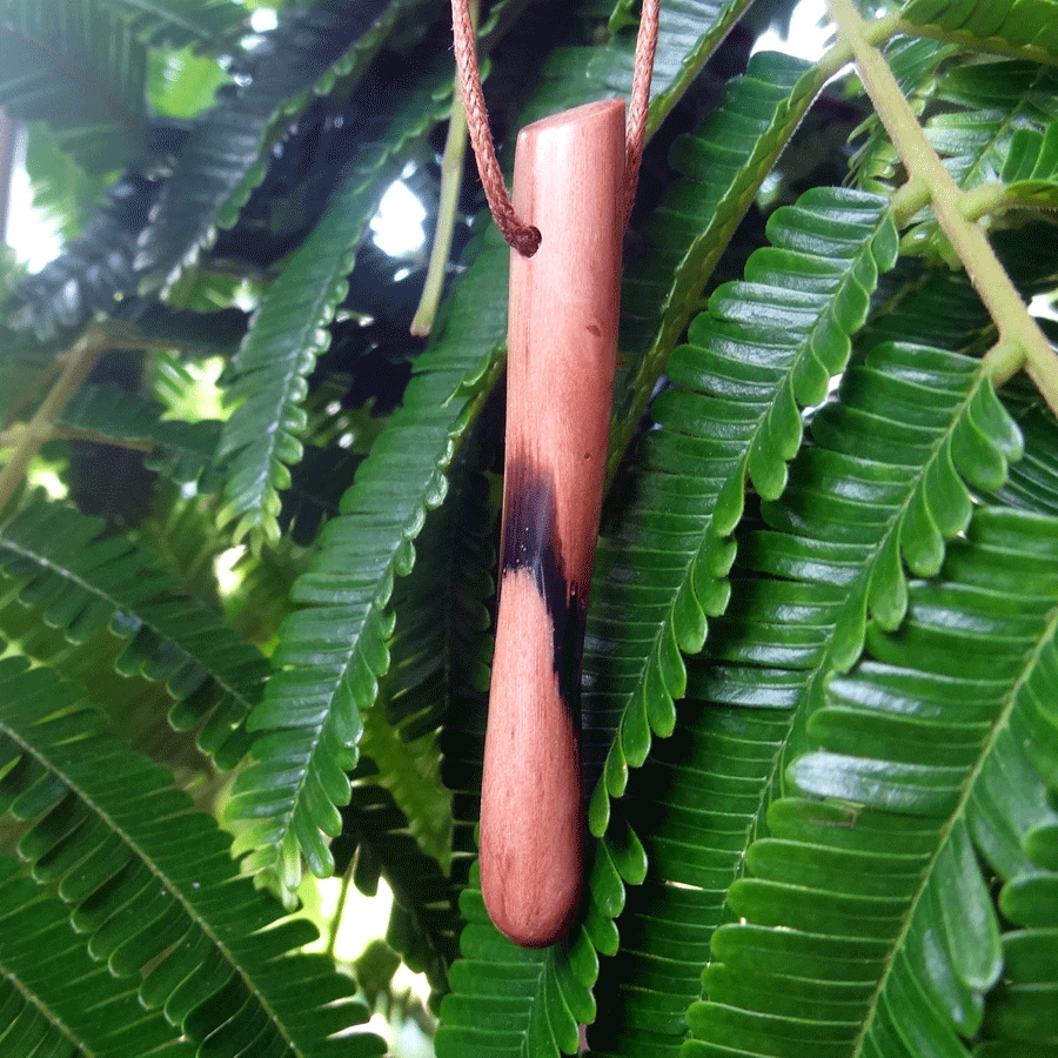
[request] The driftwood pendant near 551,511 — how long is it?
[reply] Approximately 7.1cm.
[request] What is the distance between the green leaf near 360,593 and the driftwood pendant near 551,511, measured point to point?
[reply] Approximately 3.1cm.
[request] Tell me if the driftwood pendant near 551,511 would slide into a 2cm opening without touching the sides.
[reply] Yes.
[request] Which is the more distant of the driftwood pendant near 551,511 and the green leaf near 360,593?
[reply] The green leaf.
